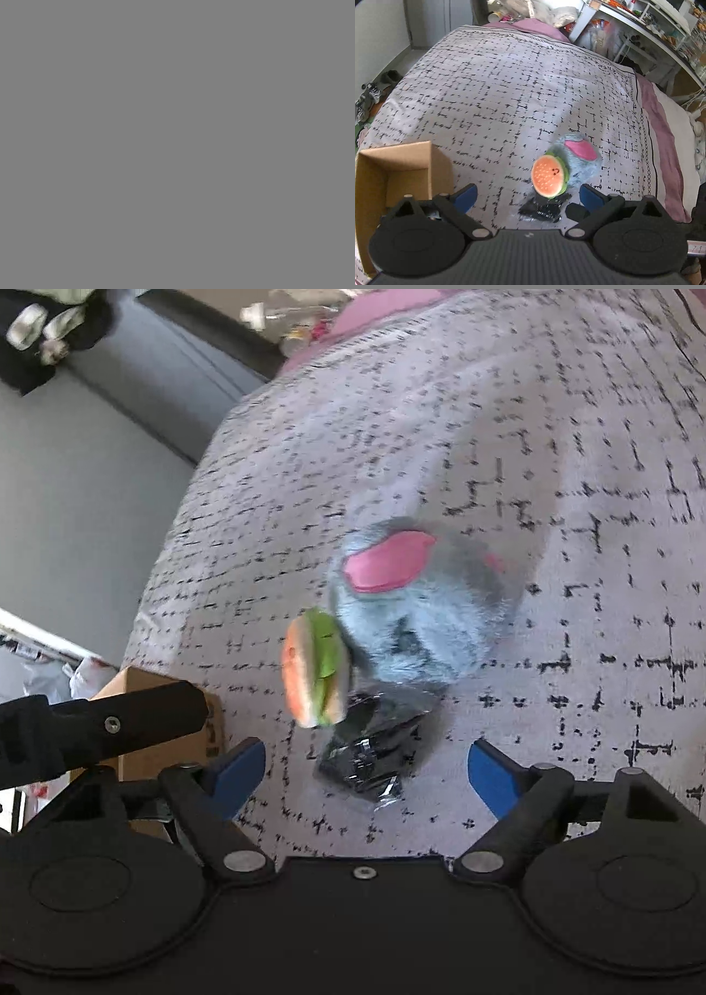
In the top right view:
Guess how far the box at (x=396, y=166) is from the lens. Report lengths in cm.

~21.1 cm

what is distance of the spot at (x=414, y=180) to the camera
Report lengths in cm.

~23.2 cm

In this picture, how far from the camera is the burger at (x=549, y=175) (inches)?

~8.3 in

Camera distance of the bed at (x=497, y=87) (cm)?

~36.5 cm

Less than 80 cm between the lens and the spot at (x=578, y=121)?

yes

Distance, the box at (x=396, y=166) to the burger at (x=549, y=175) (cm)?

~25.3 cm

